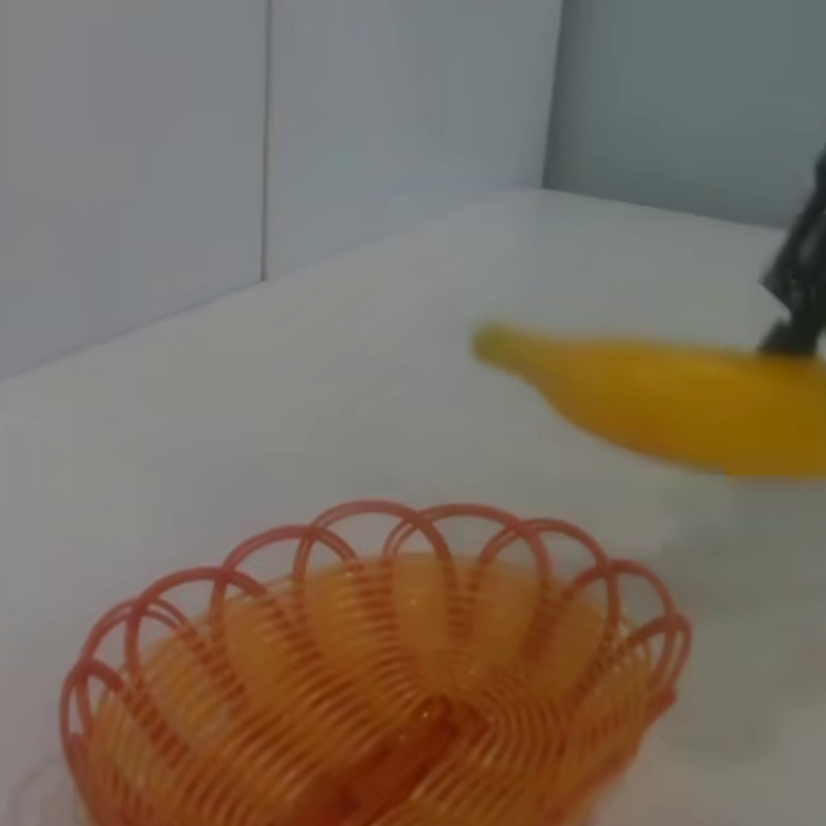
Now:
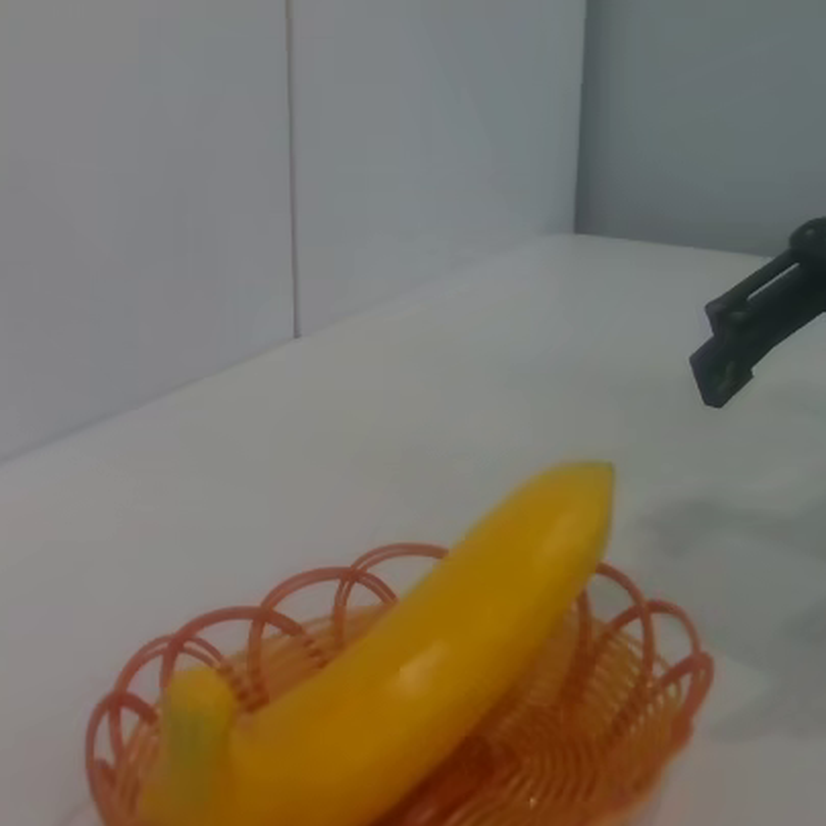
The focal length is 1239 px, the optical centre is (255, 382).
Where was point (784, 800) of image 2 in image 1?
[748, 781]
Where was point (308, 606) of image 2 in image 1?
[269, 566]
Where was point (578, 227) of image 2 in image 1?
[547, 182]
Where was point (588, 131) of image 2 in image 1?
[562, 85]
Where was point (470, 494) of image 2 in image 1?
[436, 454]
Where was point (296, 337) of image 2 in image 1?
[262, 279]
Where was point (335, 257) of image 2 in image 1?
[305, 203]
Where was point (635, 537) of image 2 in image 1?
[601, 504]
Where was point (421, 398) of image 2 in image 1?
[387, 352]
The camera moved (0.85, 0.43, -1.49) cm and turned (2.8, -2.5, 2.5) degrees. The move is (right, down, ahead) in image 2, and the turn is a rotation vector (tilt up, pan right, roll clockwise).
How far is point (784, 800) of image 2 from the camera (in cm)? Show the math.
Match in image 1: (748, 781)
Lens distortion: small
With the camera's turn undone = (748, 781) rotated by (-2.8, 2.5, -2.5) degrees = (840, 833)
Disparity in x = 840 - 784 = 56 px
Pixels from centre = 840 - 255 = 585 px
Depth = (focal length * move right - pixels from centre * move ahead) / disparity = (1239 * 0.85 - 585 * (-1.49)) / 56 = (1053.15 - (-871.65)) / 56 = 1924.8 / 56 = 34.4 cm
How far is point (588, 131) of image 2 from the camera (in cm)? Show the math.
Match in image 1: (562, 85)
Lens distortion: small
With the camera's turn undone = (562, 85) rotated by (-2.8, 2.5, -2.5) degrees = (604, 131)
Disparity in x = 604 - 588 = 16 px
Pixels from centre = 604 - 255 = 349 px
Depth = (focal length * move right - pixels from centre * move ahead) / disparity = (1239 * 0.85 - 349 * (-1.49)) / 16 = (1053.15 - (-520.01)) / 16 = 1573.16 / 16 = 98.3 cm
